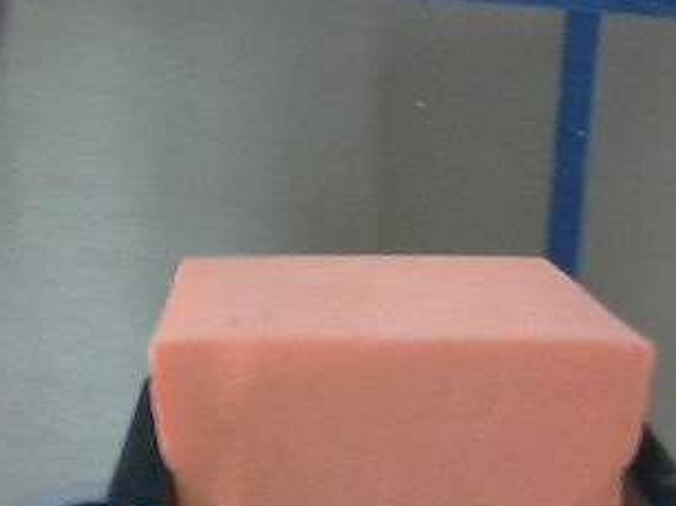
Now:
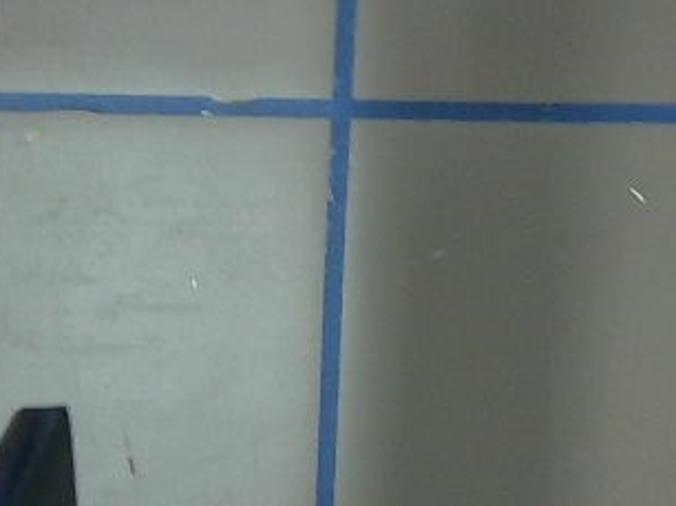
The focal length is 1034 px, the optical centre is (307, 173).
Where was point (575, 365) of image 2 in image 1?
out of view
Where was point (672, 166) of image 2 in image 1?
out of view
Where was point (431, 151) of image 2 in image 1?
out of view
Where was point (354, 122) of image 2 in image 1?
out of view
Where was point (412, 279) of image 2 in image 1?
out of view
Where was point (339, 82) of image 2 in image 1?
out of view
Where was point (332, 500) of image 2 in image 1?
out of view
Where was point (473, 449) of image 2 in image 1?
out of view
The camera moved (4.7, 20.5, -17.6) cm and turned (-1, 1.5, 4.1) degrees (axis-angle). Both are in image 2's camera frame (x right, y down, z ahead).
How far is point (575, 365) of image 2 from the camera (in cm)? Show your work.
Same point in image 1: out of view, so can't triangulate
Estimated depth ≈ 52.3 cm
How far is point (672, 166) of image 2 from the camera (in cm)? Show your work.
Same point in image 1: out of view, so can't triangulate
Estimated depth ≈ 50.3 cm
